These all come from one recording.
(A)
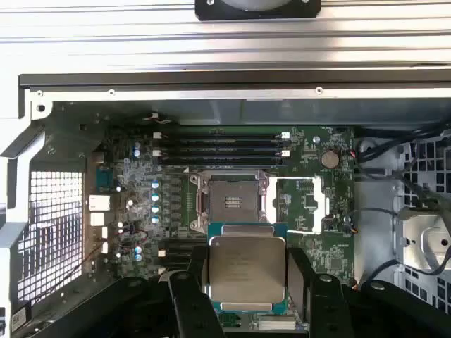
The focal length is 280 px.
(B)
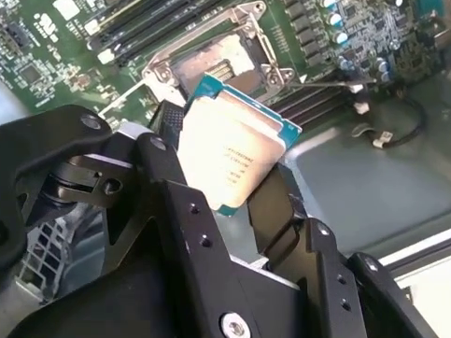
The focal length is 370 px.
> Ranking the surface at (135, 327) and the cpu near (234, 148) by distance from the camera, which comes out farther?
the cpu near (234, 148)
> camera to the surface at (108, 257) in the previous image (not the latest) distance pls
32.7 centimetres
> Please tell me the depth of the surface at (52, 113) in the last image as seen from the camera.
9.4 centimetres
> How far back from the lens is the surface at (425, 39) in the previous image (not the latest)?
34.1 centimetres
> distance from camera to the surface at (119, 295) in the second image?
6.6 centimetres
